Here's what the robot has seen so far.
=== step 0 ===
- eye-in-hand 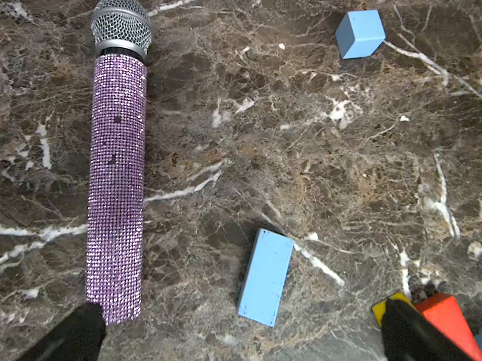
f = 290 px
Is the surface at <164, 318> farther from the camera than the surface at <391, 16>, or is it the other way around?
The surface at <391, 16> is further away.
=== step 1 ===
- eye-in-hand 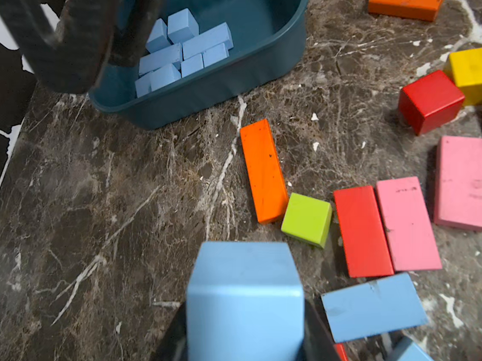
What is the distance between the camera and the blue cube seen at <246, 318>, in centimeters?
Maybe 7.6 cm.
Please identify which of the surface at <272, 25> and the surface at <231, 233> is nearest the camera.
I'd say the surface at <231, 233>.
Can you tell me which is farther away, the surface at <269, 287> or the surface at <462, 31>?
I'd go with the surface at <462, 31>.
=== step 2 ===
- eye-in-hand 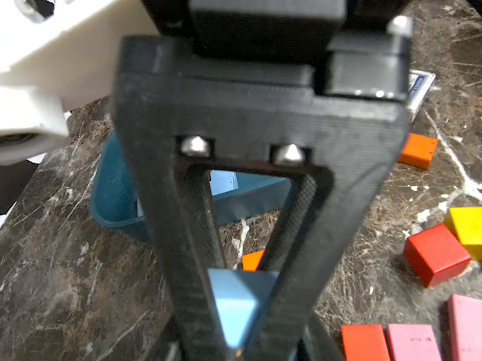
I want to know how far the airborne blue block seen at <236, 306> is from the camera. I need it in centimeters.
Roughly 7.7 cm.
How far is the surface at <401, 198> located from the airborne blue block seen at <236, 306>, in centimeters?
roughly 25.9 cm
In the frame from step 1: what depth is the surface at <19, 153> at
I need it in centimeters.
Looks like 42.2 cm.
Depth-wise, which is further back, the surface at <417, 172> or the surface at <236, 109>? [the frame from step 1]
It's the surface at <236, 109>.
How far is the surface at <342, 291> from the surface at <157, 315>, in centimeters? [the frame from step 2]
Close to 17.5 cm.
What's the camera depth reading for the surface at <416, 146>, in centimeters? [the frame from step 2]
It's about 29.2 cm away.
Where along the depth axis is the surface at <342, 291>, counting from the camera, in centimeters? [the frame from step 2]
It's about 25.6 cm away.
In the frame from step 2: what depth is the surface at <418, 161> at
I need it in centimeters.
I'd estimate 28.8 cm.
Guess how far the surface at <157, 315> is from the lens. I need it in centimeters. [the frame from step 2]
Depth: 29.0 cm.
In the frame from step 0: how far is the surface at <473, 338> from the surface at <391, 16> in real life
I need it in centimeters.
I'd say 28.3 cm.
